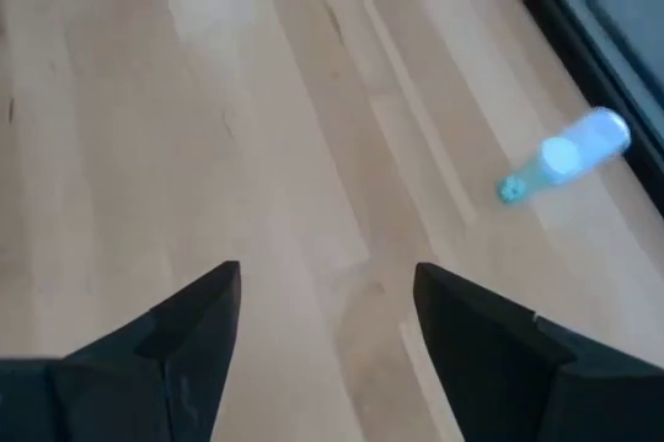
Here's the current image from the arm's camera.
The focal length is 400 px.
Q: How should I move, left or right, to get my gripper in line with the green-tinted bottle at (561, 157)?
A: Right.
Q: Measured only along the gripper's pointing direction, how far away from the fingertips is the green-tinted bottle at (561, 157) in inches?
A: 6.5 in.
